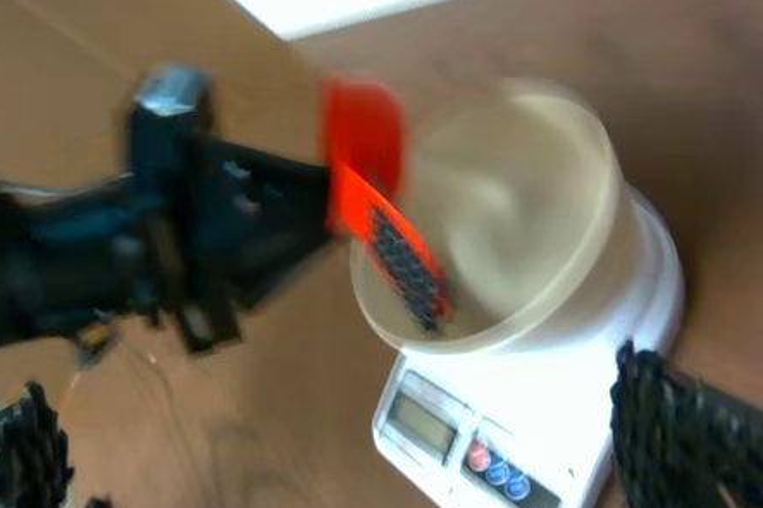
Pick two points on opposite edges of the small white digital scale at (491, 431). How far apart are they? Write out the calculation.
True size ≈ 18.3 cm
Opposite edges: (420, 487), (681, 314)
Apparent size = sqrt((681 - 420)^2 + (487 - 314)^2) = 313 px
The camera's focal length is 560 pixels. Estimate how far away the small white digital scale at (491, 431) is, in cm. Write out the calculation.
Distance = focal length * true size / apparent size = 560 * 18.3 / 313 = 32.7 cm
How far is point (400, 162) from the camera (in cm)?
20.2
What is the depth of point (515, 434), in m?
0.317
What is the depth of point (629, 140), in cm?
38.3
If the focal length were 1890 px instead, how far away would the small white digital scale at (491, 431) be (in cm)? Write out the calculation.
Distance = focal length * true size / apparent size = 1890 * 18.3 / 313 = 110.5 cm
